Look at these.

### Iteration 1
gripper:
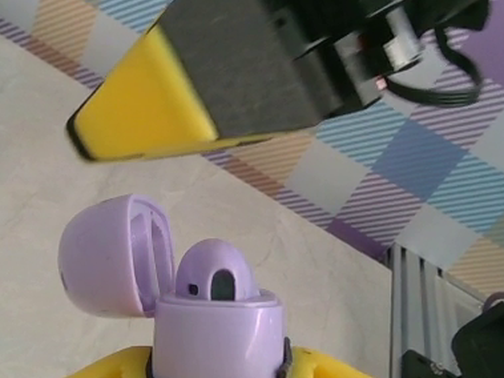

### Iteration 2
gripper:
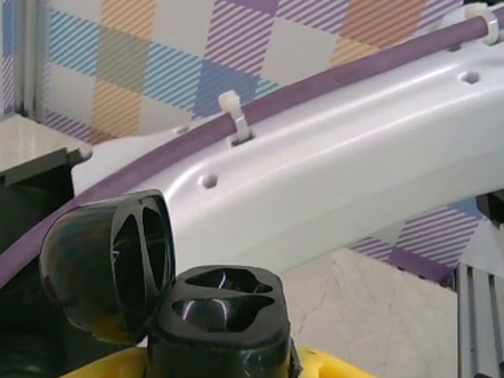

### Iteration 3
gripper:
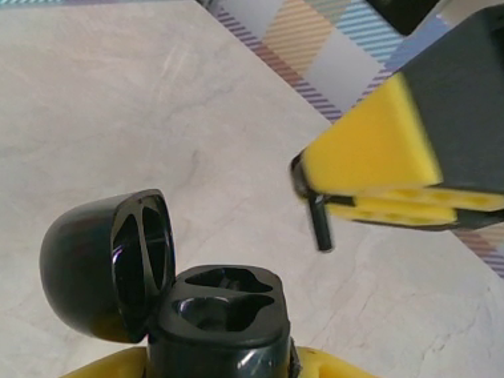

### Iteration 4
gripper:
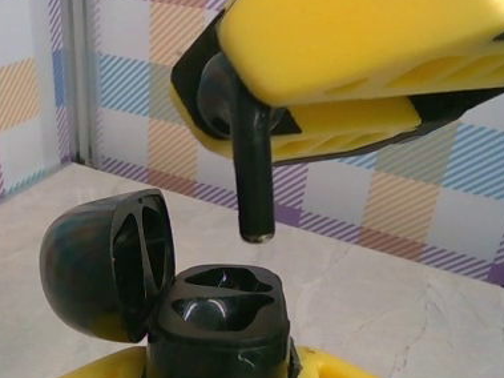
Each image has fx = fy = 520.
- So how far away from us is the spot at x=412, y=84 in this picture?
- 8.9 cm
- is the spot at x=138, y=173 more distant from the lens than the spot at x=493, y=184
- yes
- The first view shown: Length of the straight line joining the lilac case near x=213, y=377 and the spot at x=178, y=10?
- 10.2 cm
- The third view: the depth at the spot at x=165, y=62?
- 60.1 cm
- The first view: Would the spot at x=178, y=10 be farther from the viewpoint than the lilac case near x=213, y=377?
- yes
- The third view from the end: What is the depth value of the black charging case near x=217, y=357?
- 6.5 cm
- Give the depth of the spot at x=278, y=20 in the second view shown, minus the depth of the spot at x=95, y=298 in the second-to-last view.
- 63.2 cm
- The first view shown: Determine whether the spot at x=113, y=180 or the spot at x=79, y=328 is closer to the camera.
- the spot at x=79, y=328
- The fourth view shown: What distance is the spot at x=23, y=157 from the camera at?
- 75.4 cm
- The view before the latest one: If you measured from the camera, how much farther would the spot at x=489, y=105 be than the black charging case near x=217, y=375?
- 9.2 cm
